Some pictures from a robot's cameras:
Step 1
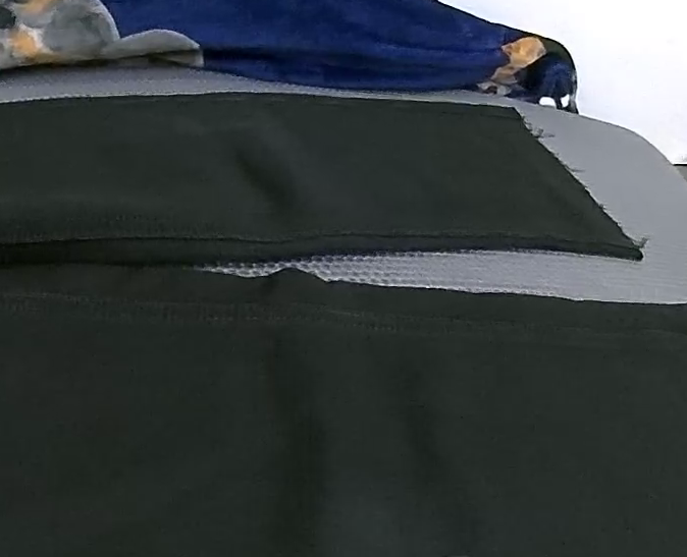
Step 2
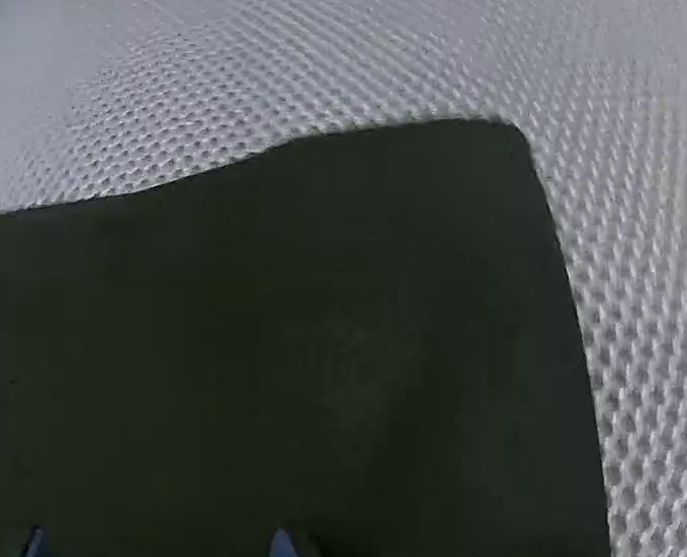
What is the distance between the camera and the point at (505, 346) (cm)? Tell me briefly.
Close to 13.0 centimeters.
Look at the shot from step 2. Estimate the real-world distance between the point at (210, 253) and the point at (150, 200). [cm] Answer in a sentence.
I get 3.0 centimeters.
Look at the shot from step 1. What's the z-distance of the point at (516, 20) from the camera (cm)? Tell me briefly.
Estimated at 60.2 centimeters.
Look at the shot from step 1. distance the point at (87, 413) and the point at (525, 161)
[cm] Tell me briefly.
Approximately 38.7 centimeters.
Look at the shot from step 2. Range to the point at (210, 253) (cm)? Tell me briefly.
Roughly 15.6 centimeters.
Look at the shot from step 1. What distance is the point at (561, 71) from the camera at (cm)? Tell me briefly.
Approximately 58.7 centimeters.
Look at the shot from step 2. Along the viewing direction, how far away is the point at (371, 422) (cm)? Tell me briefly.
Around 12.6 centimeters.
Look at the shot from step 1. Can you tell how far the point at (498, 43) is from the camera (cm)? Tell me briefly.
About 55.4 centimeters.
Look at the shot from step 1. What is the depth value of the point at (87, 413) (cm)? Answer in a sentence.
It's about 22.7 centimeters away.
